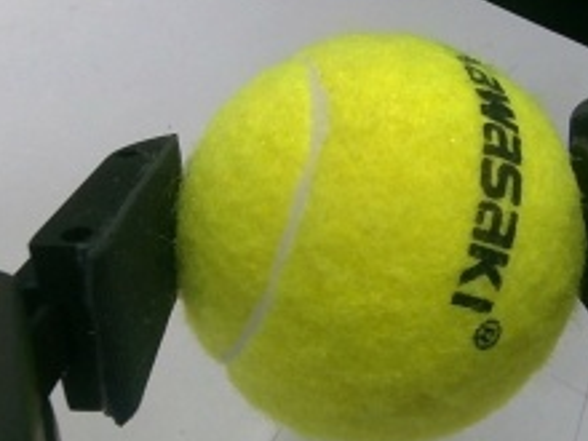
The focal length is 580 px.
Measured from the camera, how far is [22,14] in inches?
12.00

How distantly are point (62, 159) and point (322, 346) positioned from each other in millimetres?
210

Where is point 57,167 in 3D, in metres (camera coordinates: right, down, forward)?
(-0.097, -0.022, 0.246)

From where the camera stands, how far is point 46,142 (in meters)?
0.25

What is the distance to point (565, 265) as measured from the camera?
2.80 inches

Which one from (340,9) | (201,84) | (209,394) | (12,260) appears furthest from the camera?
(340,9)

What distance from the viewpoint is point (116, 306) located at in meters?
0.08

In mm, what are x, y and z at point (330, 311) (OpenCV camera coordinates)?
(4, 10, 66)

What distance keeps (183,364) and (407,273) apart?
5.97 inches

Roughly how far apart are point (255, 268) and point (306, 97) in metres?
0.02

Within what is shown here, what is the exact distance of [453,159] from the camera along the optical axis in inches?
2.54

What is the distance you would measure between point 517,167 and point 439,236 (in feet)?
0.04

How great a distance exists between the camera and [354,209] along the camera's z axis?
6.5 centimetres

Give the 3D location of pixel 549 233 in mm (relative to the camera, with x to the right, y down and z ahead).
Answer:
(31, 2, 68)

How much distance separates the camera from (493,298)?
0.07 meters

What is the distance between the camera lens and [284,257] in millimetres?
67

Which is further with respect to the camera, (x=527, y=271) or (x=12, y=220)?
(x=12, y=220)

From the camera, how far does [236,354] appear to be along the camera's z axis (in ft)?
0.25

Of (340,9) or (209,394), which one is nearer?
(209,394)

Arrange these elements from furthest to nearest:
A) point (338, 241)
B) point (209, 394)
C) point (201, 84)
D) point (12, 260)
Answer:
point (201, 84), point (12, 260), point (209, 394), point (338, 241)
